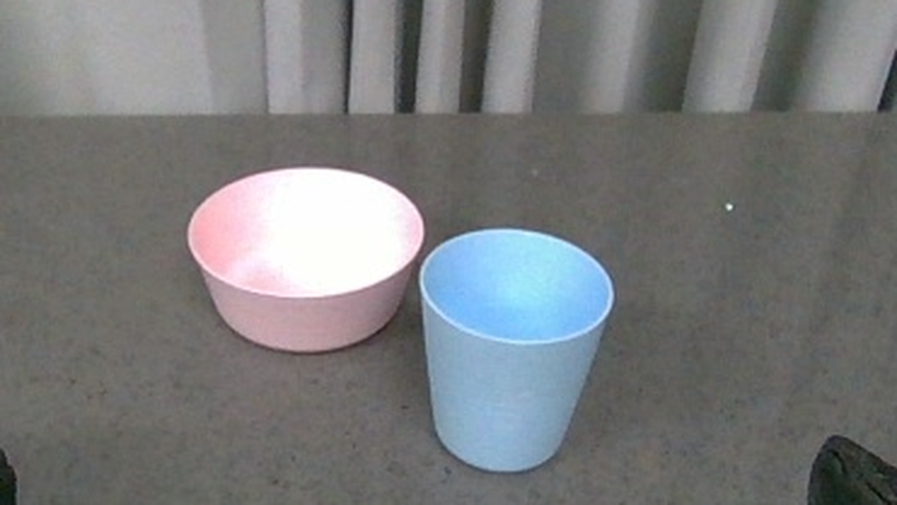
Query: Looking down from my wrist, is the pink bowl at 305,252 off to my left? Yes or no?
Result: yes
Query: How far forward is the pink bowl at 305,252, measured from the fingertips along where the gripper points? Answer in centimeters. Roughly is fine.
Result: 40
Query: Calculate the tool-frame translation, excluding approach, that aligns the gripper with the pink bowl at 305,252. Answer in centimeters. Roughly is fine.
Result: left: 2, down: 20
